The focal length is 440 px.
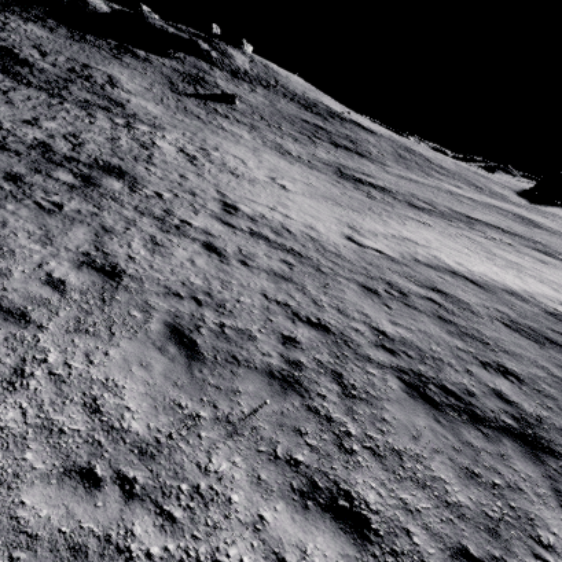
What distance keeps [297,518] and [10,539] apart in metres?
2.62

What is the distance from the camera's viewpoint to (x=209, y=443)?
5.28 m

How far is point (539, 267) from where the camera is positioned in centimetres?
2165

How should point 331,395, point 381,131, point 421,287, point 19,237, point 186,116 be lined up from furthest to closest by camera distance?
point 381,131 → point 186,116 → point 421,287 → point 19,237 → point 331,395

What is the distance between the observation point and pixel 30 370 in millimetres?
5430

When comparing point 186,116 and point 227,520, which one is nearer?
point 227,520

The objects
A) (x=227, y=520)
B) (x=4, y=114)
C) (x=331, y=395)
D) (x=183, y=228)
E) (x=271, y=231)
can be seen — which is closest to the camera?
(x=227, y=520)

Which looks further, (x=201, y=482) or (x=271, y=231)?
(x=271, y=231)

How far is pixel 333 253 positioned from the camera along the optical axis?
13.6 metres

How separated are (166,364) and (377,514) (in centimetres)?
332

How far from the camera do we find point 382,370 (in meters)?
7.87

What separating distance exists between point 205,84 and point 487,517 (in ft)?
170

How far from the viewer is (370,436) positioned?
244 inches

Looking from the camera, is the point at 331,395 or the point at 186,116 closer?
the point at 331,395

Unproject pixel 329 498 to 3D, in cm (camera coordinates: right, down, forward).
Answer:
(54, 244, 508)

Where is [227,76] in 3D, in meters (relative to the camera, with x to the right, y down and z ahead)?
(-7.35, -28.24, 59.22)

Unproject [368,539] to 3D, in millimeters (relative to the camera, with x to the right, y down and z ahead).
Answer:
(926, 2703, 4752)

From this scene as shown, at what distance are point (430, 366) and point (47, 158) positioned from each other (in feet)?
44.2

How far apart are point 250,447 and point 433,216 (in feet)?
82.6

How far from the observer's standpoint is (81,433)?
483 centimetres

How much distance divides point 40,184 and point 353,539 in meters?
11.5

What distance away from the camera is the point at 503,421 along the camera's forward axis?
758cm

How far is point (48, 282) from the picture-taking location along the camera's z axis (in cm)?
724
